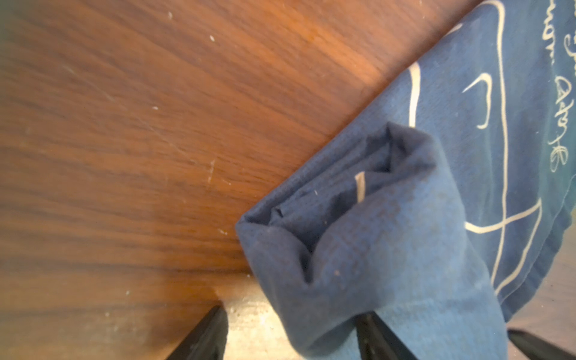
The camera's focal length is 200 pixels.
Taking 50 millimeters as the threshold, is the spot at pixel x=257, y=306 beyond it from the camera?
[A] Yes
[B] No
A
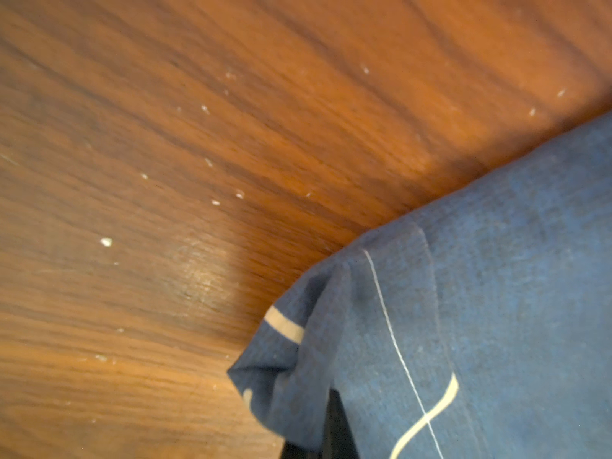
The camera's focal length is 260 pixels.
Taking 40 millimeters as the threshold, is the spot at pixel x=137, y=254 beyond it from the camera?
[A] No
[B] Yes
B
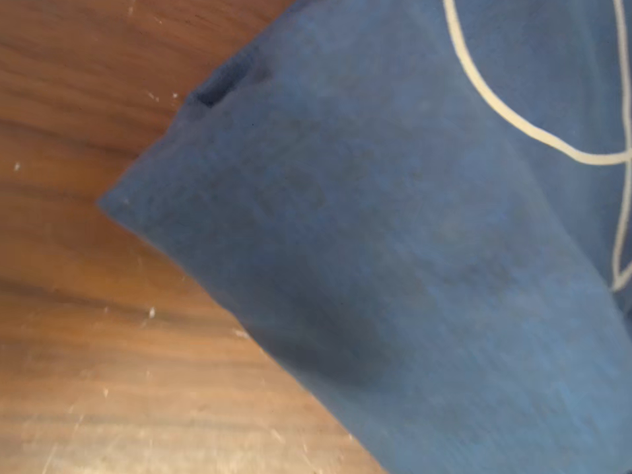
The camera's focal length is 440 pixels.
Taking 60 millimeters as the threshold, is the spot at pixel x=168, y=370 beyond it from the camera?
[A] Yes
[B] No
A
